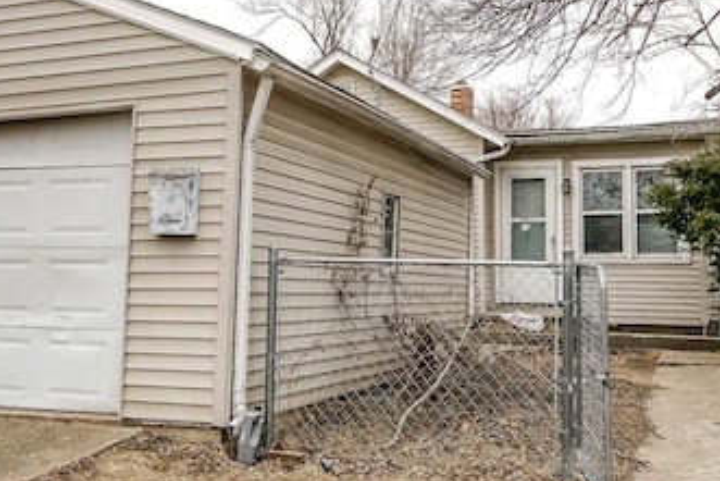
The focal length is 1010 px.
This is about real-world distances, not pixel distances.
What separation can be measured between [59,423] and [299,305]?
1.86 metres

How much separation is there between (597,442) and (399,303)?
389 centimetres

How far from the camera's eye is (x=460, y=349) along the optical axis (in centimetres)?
809

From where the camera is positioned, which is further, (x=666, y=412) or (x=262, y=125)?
(x=666, y=412)

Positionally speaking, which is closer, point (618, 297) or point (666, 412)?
point (666, 412)

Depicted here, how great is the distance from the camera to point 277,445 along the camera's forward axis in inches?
259

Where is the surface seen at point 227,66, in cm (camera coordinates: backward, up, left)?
(-644, 113, 86)

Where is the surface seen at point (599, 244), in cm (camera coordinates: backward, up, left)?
(-1437, -4, -327)

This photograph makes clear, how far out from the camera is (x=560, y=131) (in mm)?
14188

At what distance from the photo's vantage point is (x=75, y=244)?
6955 millimetres

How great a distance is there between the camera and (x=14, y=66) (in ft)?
22.9

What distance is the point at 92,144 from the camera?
6950mm

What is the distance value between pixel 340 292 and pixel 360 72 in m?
7.57

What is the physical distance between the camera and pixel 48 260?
23.0 ft

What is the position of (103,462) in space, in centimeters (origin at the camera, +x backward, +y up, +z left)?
(-587, -129, 150)

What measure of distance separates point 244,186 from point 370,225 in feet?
8.73

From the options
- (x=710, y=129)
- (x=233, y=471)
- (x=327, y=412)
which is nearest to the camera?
(x=233, y=471)

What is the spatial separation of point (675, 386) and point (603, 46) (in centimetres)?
325

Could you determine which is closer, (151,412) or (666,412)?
(151,412)

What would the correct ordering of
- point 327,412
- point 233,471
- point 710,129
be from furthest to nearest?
point 710,129 → point 327,412 → point 233,471

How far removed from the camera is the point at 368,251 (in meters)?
8.96

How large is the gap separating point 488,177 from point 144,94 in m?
7.09

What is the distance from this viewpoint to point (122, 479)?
5.65 m
